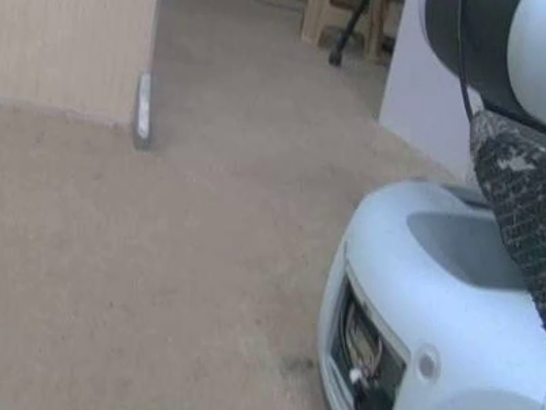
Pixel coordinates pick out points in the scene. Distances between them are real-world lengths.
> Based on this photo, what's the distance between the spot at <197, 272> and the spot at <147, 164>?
about 0.40 m
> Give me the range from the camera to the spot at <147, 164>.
about 1.55 m
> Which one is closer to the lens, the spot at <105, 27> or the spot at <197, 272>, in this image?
the spot at <197, 272>
